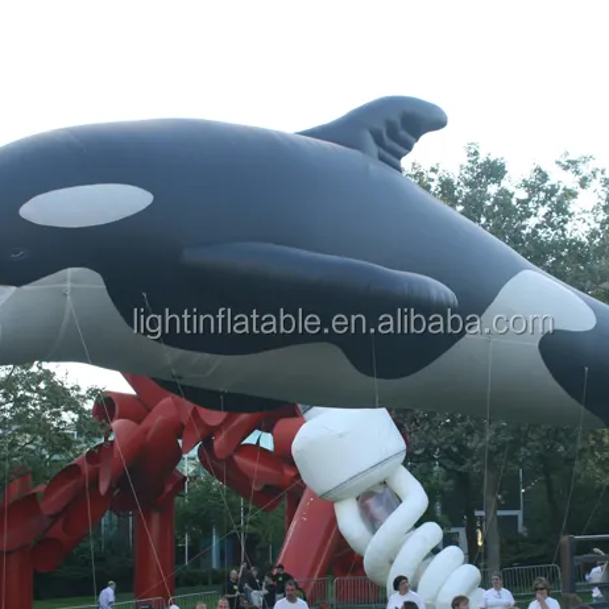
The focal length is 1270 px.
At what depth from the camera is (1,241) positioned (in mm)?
8575

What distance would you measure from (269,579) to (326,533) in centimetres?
162

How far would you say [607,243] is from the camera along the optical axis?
3650 cm

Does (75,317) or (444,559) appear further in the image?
(444,559)

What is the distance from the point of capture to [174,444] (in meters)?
26.3

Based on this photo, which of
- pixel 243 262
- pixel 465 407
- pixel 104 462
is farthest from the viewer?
pixel 104 462

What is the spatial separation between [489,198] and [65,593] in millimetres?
21872

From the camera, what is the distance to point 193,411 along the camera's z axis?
84.5ft

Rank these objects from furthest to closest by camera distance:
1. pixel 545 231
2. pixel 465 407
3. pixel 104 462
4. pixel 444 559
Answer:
pixel 545 231 → pixel 104 462 → pixel 444 559 → pixel 465 407

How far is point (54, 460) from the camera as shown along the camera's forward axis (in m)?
34.6

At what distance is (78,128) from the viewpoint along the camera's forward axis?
9.29 m

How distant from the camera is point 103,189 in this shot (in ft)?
28.8

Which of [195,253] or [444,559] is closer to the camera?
[195,253]

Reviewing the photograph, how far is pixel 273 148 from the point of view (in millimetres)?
9421

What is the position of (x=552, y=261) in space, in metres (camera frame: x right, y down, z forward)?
(6.60, -1.14, 33.65)

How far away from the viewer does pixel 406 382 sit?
389 inches

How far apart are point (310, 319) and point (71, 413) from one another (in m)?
21.4

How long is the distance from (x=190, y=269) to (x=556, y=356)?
3229mm

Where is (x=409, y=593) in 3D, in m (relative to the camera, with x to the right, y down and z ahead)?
(1.04, 2.88, 12.59)

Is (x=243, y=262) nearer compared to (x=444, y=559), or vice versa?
(x=243, y=262)

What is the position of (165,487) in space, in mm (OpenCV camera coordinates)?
(-2927, 3845, 26829)

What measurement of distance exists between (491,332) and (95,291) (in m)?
3.12

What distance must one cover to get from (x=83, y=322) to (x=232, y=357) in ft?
3.60
